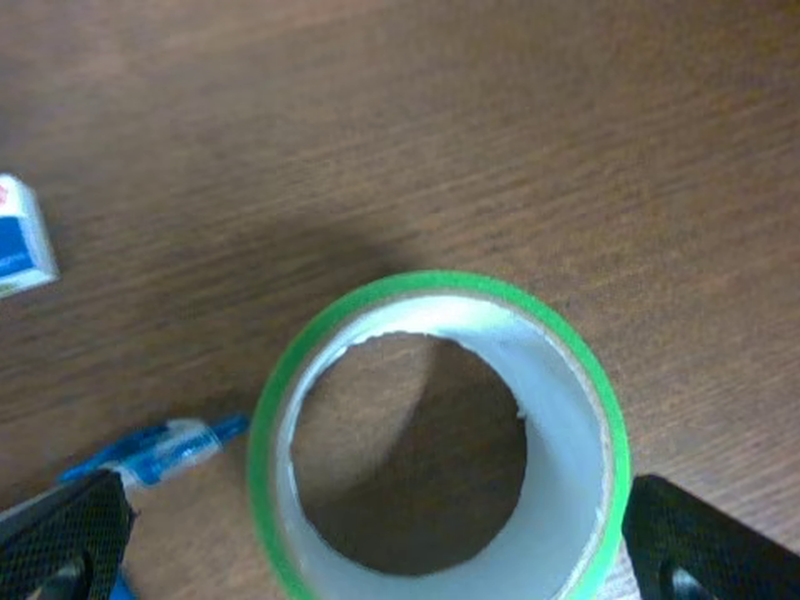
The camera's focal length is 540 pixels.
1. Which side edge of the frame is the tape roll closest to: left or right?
Right
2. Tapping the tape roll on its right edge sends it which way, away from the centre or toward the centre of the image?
Toward the centre
